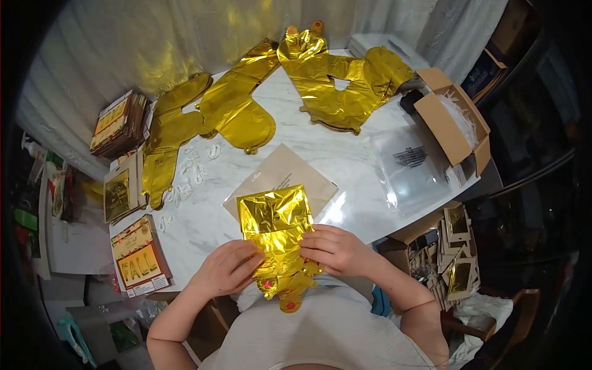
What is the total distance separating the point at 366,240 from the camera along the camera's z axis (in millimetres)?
363

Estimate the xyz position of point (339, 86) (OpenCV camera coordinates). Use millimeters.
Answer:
(116, -263, 485)

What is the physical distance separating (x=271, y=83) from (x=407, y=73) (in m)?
0.398

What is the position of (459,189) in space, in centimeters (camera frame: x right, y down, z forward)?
(46.8, 3.2, 40.5)

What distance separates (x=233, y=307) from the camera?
0.486m

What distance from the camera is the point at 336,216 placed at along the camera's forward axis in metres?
0.379

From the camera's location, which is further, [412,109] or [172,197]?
[412,109]

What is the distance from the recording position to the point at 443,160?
0.424 metres

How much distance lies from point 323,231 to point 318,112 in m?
0.285

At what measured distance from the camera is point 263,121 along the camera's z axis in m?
0.449

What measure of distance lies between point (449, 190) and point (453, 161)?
0.089 meters

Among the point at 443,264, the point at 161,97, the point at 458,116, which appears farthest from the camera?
the point at 443,264

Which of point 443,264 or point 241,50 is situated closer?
point 241,50

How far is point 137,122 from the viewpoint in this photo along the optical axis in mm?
393

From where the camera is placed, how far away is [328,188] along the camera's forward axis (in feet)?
1.303

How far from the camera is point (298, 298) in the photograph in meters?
0.288

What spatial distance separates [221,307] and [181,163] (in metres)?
0.463

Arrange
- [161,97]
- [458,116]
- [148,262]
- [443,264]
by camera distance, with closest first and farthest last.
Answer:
[148,262]
[458,116]
[161,97]
[443,264]

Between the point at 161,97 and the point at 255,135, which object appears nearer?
the point at 255,135

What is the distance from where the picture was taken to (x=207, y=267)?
284 mm

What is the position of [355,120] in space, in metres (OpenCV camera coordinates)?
(0.142, -0.146, 0.449)

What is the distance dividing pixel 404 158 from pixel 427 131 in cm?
14.3

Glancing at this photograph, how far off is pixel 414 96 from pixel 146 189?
828 millimetres
